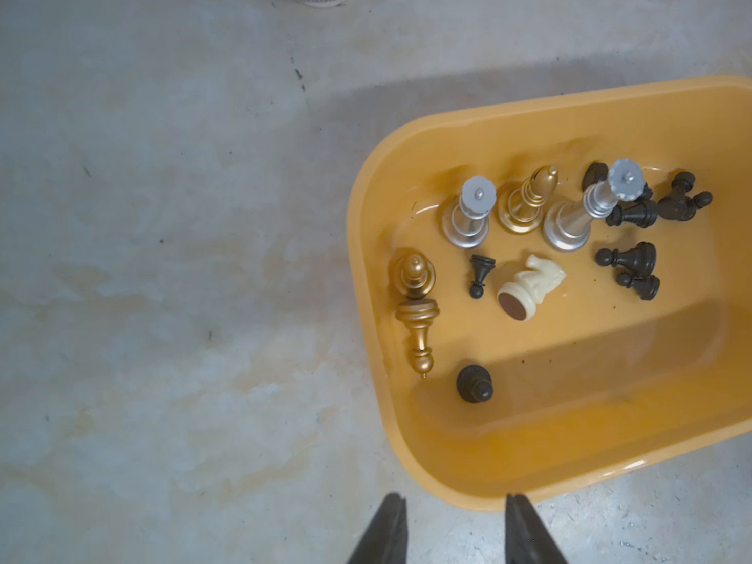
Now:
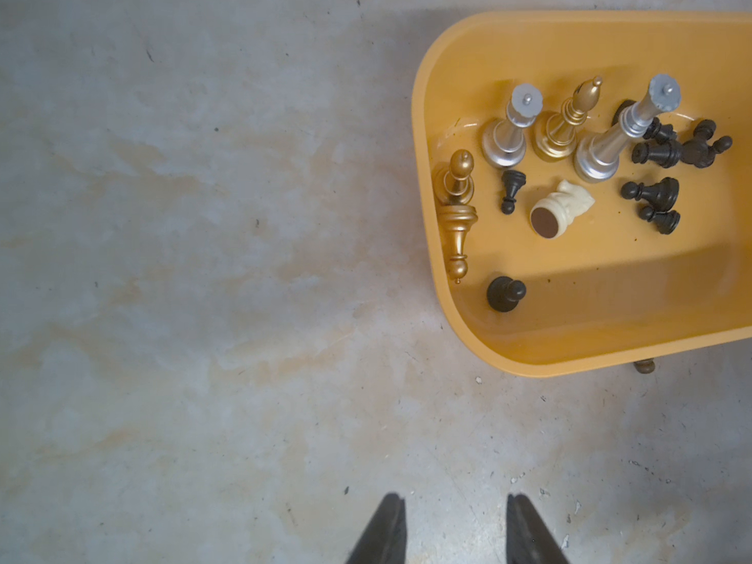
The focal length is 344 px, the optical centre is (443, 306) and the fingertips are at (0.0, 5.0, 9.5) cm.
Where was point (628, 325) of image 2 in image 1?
[611, 404]
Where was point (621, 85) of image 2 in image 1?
[587, 152]
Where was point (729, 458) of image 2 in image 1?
[729, 528]
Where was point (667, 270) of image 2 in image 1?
[651, 334]
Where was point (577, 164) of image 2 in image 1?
[546, 235]
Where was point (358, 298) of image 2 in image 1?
[321, 402]
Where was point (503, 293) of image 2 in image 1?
[471, 391]
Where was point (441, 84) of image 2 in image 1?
[386, 183]
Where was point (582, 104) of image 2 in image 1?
[540, 189]
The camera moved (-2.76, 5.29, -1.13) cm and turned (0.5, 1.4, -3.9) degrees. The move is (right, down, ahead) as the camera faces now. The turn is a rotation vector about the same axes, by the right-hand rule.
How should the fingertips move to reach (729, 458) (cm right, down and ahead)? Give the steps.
Same point in image 1: (729, 528)
Lens distortion: small
Without the rotation = (729, 528) rotated by (-0.5, -1.4, 3.9) degrees = (701, 546)
Parallax in y = 546 − 458 = 88 px
Pixels from centre = 546 − 306 = 240 px
Depth = (focal length × move down − pixels from centre × move ahead) / parallax = (344 × 5.29 − 240 × (-1.13)) / 88 = (1819.76 − (-271.2)) / 88 = 2090.96 / 88 = 23.8 cm
Right of the camera ≈ 19.8 cm
Down from the camera ≈ 9.8 cm
From the fingertips = (right, down, depth) − fingertips = (19.8, 9.8, 23.8) − (0.0, 5.0, 9.5) = (19.8, 4.8, 14.3) cm
Would the fingertips close on that exact spot? no
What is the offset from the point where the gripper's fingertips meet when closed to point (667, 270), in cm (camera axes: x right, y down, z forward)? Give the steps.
Same point in image 1: (651, 334)
Lens distortion: small
Without the rotation = (651, 334) rotated by (-0.5, -1.4, 3.9) degrees = (637, 350)
Parallax in y = 350 − 270 = 80 px
Pixels from centre = 350 − 306 = 44 px
Depth = (focal length × move down − pixels from centre × move ahead) / parallax = (344 × 5.29 − 44 × (-1.13)) / 80 = (1819.76 − (-49.72)) / 80 = 1869.48 / 80 = 23.4 cm
Right of the camera ≈ 15.2 cm
Down from the camera ≈ -2.3 cm
From the fingertips = (right, down, depth) − fingertips = (15.2, -2.3, 23.4) − (0.0, 5.0, 9.5) = (15.2, -7.3, 13.9) cm
Would the fingertips close on that exact spot? no
